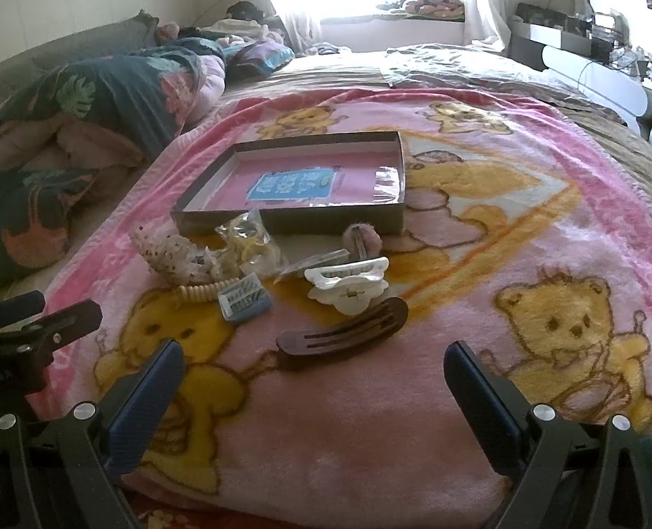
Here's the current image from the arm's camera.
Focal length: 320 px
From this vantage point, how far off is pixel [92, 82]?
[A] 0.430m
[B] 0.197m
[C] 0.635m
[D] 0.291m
A
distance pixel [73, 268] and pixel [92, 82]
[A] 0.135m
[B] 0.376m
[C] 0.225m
B
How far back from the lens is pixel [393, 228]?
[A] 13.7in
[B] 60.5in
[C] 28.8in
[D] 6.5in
A
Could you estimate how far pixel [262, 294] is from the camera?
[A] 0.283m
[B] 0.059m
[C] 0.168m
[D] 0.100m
A
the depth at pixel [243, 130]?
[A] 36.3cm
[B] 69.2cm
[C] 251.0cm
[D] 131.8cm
B
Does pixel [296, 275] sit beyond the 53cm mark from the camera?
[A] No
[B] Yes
A
